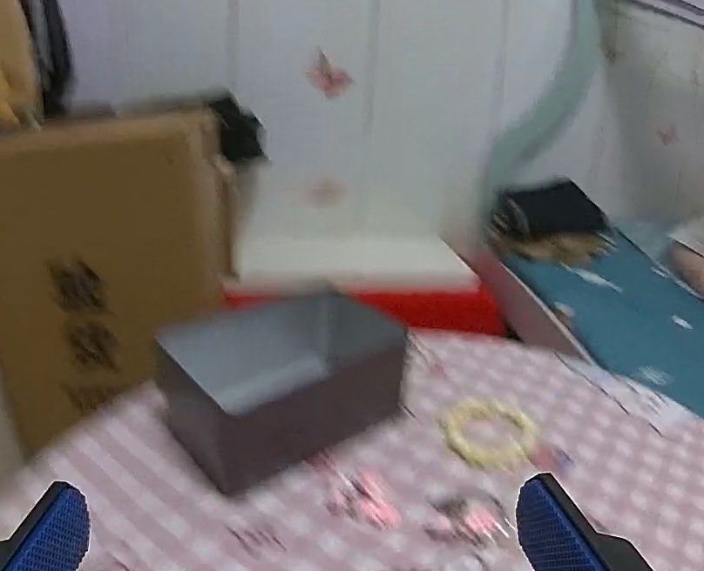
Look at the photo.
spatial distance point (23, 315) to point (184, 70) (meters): 0.88
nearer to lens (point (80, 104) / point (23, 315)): point (23, 315)
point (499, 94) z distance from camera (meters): 1.59
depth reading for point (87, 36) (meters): 1.26
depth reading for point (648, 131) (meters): 1.69
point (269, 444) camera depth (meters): 0.30
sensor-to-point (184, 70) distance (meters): 1.42
